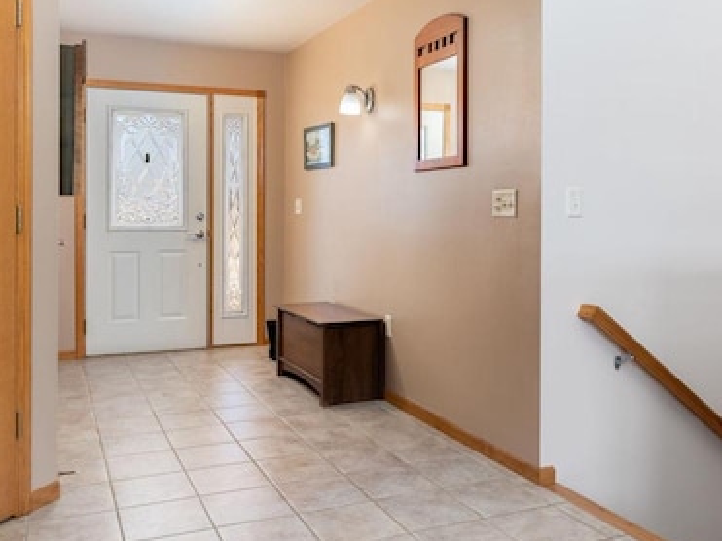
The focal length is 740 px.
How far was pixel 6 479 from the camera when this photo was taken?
2.63m

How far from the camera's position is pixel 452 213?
3.63m

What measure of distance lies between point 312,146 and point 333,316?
59.6 inches

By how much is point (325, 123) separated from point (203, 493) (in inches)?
114

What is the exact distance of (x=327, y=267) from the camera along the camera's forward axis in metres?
5.18

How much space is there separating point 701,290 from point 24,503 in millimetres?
2935

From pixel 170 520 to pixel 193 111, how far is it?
3.74 metres

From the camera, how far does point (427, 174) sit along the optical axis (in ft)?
12.6

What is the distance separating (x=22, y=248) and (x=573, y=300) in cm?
214

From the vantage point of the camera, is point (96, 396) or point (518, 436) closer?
point (518, 436)

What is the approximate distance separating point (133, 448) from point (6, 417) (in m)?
0.93

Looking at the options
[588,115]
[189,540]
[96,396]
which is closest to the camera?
[189,540]

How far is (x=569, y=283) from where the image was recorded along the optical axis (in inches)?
121

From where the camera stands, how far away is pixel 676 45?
126 inches

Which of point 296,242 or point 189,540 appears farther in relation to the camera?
point 296,242

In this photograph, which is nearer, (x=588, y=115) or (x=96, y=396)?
(x=588, y=115)

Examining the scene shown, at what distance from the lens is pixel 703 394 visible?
3441 millimetres

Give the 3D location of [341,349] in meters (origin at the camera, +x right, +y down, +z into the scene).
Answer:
(-0.11, 0.45, 4.25)

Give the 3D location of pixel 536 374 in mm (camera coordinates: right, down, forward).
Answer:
(720, 424, 3053)

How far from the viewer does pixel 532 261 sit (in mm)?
3041

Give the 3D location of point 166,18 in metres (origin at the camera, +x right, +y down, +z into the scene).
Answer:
(-1.32, -1.71, 4.90)

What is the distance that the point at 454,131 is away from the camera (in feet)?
11.7

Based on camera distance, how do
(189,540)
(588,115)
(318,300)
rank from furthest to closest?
(318,300)
(588,115)
(189,540)
